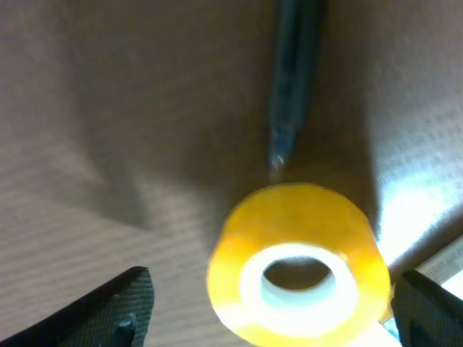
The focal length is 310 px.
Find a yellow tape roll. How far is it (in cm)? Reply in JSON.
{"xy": [294, 221], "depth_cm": 8.2}
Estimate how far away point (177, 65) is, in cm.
8.8
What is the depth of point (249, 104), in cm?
9.2
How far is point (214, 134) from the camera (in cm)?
9.6
